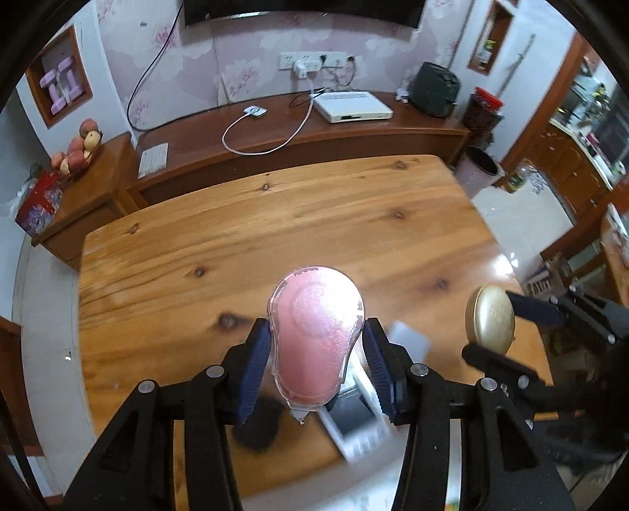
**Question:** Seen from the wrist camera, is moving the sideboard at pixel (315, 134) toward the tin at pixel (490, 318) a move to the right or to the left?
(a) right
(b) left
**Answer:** a

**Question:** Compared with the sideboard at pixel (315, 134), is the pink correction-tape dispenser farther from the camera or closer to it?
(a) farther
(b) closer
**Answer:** b

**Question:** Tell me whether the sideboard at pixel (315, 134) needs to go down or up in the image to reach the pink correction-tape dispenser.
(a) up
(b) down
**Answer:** b

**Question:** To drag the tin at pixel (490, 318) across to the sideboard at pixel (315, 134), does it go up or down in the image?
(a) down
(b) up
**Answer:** b

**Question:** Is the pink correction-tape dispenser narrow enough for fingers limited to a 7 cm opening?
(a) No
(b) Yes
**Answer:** b

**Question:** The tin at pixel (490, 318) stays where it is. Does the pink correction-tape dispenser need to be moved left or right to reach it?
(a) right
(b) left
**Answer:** a

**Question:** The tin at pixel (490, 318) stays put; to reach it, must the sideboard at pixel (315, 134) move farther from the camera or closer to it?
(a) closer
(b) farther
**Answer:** a

